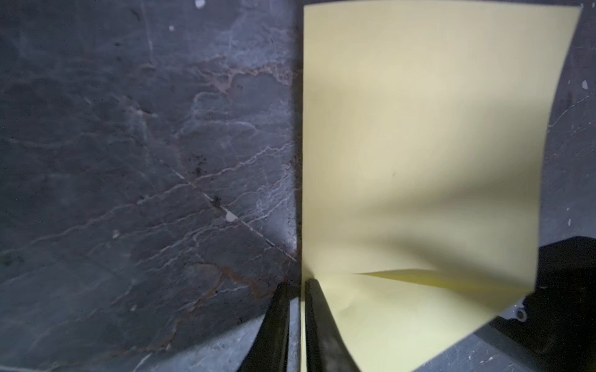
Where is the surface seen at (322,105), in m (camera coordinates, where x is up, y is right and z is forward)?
(0.026, 0.010, 0.083)

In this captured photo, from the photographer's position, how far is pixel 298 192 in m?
0.089

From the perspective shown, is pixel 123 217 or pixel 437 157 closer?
pixel 123 217

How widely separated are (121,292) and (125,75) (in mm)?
70

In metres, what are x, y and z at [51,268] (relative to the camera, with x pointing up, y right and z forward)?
(-0.028, -0.079, 0.067)

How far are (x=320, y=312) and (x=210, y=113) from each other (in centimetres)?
7.6

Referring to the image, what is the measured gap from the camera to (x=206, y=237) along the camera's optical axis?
81 millimetres

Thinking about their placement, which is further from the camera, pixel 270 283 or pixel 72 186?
pixel 270 283

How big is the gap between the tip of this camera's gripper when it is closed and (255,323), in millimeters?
21

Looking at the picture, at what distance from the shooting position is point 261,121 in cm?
7.9

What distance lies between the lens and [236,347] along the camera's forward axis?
9.3 centimetres

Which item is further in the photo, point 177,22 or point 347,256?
point 347,256

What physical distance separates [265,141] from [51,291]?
0.084 meters

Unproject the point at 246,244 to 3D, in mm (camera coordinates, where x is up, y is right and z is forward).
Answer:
(-26, -21, 86)

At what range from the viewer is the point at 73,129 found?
0.062 meters

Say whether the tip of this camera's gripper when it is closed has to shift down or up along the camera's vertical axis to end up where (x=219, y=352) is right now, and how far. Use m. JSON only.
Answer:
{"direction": "down", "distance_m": 0.021}

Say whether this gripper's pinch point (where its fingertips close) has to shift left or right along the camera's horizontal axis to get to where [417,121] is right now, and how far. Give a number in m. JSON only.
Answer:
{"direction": "right", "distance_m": 0.051}

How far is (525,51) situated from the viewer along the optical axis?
3.79 inches

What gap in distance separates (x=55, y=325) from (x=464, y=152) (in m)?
0.170

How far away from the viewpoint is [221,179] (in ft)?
0.258

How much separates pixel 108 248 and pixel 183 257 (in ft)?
0.077

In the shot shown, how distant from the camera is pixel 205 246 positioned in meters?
0.081

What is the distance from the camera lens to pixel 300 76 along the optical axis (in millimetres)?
80

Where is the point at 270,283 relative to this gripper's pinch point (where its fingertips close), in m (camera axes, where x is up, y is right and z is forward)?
(0.006, -0.011, -0.001)

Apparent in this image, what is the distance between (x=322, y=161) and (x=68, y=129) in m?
0.084
